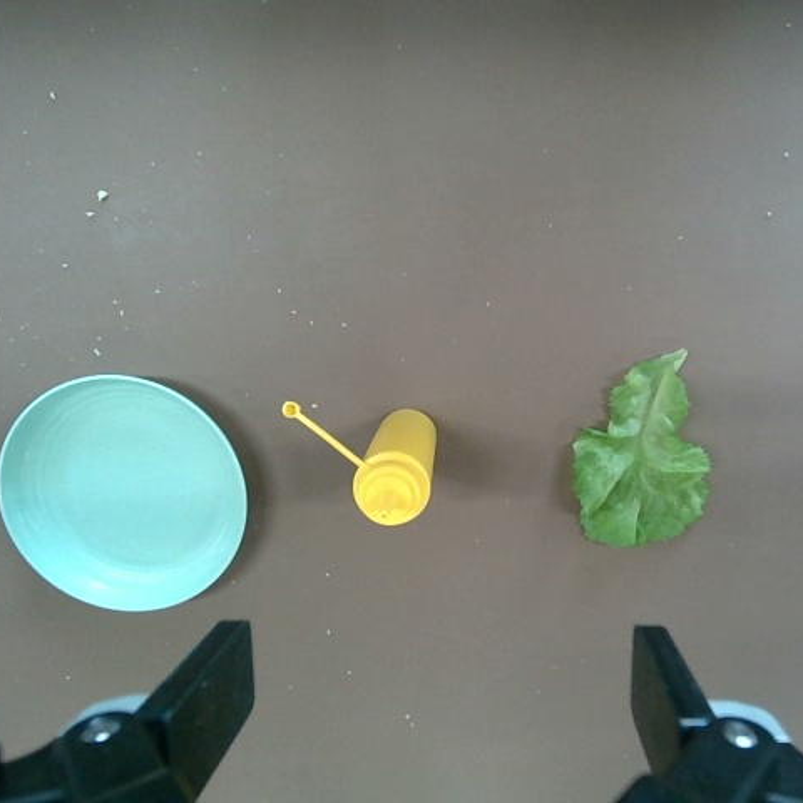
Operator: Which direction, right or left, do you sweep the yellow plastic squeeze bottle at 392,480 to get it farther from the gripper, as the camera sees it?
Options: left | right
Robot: left
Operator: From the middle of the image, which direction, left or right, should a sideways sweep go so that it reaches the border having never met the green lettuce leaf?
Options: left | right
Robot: left
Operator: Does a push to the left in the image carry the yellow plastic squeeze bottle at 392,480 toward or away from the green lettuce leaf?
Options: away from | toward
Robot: away from
